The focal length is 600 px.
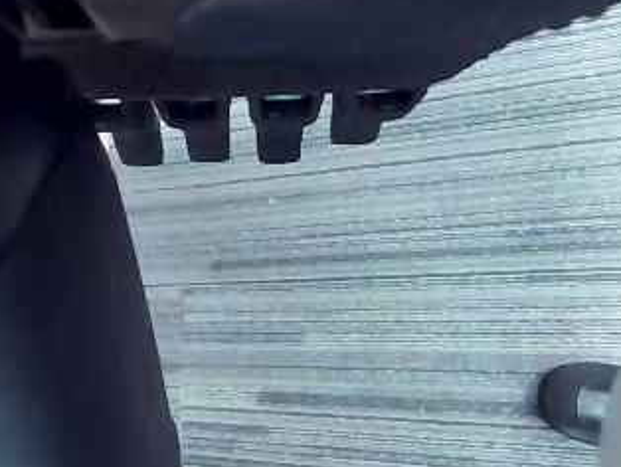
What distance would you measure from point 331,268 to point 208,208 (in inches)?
6.60

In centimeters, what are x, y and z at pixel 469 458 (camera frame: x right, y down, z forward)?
(14.4, 20.8, 58.5)

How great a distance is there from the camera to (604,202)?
1.959ft

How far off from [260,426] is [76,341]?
613 millimetres

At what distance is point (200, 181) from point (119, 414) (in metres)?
0.667

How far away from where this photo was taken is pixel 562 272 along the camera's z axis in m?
0.595

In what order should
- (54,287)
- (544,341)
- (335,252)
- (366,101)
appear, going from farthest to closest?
(335,252) → (544,341) → (366,101) → (54,287)

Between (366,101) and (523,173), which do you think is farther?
(523,173)

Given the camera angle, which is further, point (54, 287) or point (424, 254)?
point (424, 254)

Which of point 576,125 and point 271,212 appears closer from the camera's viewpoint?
point 576,125

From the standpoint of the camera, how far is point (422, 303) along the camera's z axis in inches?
24.51

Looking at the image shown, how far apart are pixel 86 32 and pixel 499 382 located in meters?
0.588

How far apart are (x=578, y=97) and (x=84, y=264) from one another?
63.7 centimetres

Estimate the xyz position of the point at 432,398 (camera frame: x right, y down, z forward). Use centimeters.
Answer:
(11.5, 15.9, 60.3)

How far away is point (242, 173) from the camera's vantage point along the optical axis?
707 mm

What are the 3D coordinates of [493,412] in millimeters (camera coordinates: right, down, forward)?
(166, 166, 587)

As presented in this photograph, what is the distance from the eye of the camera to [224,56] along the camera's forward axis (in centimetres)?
6.8

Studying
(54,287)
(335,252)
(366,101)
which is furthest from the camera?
(335,252)

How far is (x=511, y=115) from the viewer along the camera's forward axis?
636mm

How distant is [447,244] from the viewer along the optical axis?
62.7 cm

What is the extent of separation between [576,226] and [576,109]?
11.4 centimetres

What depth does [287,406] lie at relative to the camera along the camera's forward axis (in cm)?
63.8

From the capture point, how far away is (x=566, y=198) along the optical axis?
0.607 m
